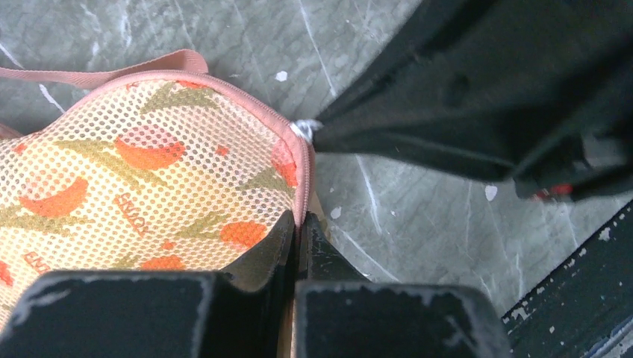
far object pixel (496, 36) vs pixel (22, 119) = pixel (22, 119)
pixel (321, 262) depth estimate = 8.7 cm
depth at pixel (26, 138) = 14.7 cm
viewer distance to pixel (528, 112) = 8.8 cm
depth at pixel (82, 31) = 19.7 cm
